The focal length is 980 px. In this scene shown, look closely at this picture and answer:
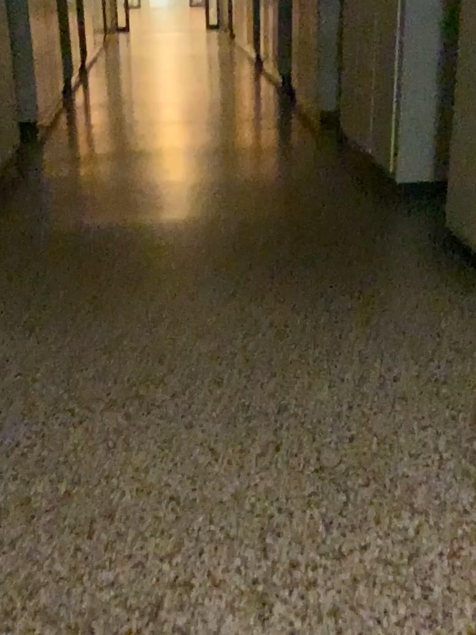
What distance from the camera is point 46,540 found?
2.55 m

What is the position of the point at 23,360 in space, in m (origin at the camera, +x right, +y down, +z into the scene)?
(-0.83, 0.17, 3.75)

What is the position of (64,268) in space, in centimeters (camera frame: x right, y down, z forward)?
(-87, -24, 491)

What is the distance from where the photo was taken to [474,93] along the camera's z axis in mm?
4453

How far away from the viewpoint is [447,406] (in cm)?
327

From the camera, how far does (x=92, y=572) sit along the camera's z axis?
2409mm

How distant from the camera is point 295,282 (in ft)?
15.1

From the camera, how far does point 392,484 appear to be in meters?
2.79

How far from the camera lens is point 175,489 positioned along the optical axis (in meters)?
2.80

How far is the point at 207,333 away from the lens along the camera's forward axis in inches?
158

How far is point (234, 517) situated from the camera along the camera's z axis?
2.65 metres

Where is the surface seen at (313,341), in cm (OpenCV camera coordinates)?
(30, 10, 387)
